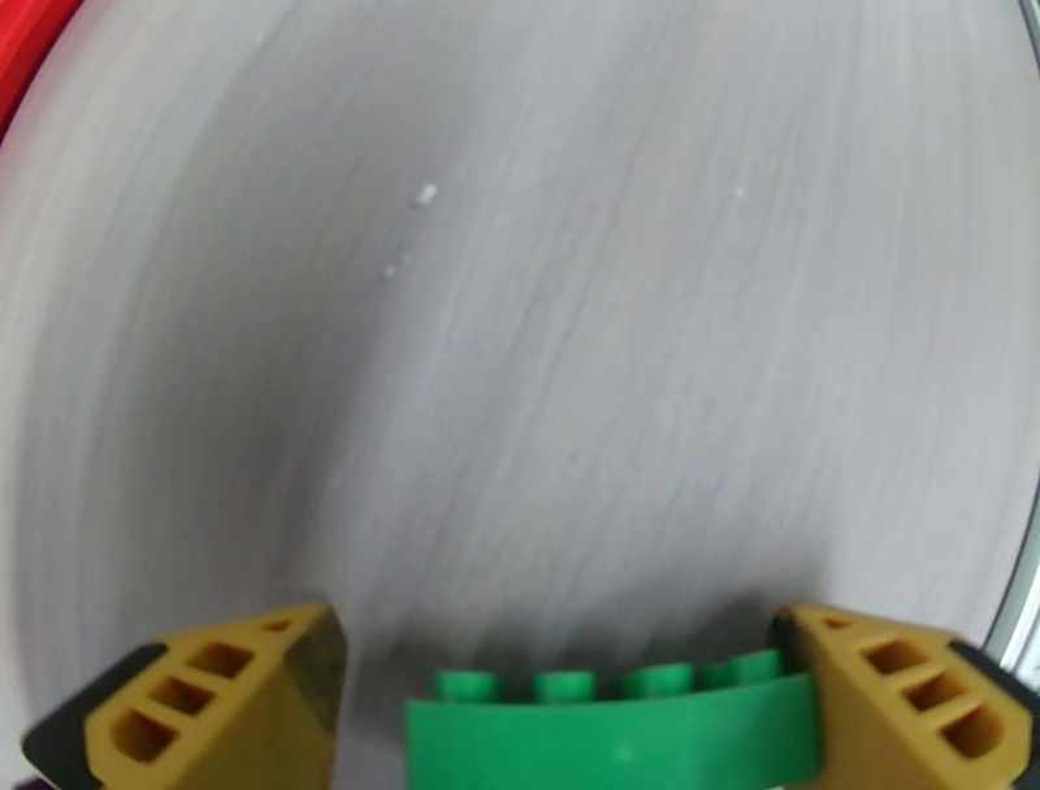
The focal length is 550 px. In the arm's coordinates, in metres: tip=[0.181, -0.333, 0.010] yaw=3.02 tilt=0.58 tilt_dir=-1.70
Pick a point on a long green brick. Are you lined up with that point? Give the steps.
Long green brick: at (610, 736)
Where the gripper would land: (556, 645)
Offset right in the picture ≈ 0.006 m
Offset up in the picture ≈ -0.004 m
Picture right, in the arm's axes = (cos(yaw), sin(yaw)) = (cos(3.02), sin(3.02)) = (-0.993, 0.121)
Picture up, in the arm's axes = (-sin(yaw), cos(yaw)) = (-0.121, -0.993)
Move = offset right × picture right + offset up × picture up = 0.006 × (-0.993, 0.121) + (-0.004) × (-0.121, -0.993) = (-0.005, 0.005) m
New position = tip + move = (0.181, -0.333) + (-0.005, 0.005) = (0.176, -0.328) m
Length of the move = √((-0.005)² + 0.005²) = 0.007 m
Lined up (within 0.02 m)? 0.007 < 0.02, so yes
